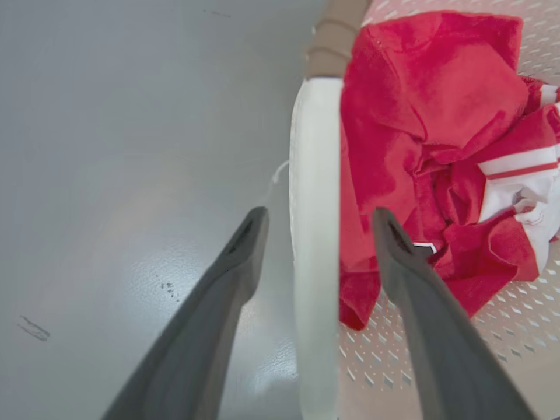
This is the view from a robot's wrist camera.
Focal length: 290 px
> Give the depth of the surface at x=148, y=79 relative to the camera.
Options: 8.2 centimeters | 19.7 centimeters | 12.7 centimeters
19.7 centimeters
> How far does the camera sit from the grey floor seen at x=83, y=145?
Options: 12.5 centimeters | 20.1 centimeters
20.1 centimeters
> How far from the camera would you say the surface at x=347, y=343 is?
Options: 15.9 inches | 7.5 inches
7.5 inches
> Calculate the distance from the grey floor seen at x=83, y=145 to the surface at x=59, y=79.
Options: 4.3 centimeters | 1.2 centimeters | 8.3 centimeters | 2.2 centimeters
4.3 centimeters
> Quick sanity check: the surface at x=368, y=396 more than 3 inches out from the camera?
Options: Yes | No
Yes
